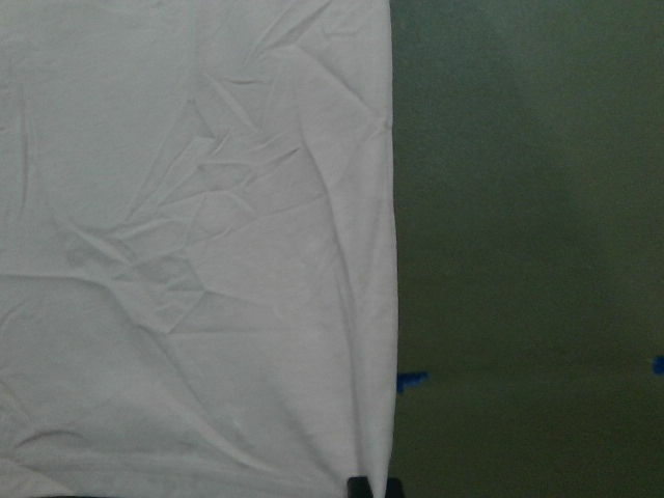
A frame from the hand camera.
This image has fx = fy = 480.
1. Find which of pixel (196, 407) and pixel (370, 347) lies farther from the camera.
pixel (196, 407)
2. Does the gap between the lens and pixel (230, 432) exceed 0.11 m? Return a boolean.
true
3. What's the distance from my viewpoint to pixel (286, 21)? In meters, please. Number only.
0.274
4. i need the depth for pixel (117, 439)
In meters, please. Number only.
0.280
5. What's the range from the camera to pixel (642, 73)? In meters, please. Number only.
0.255
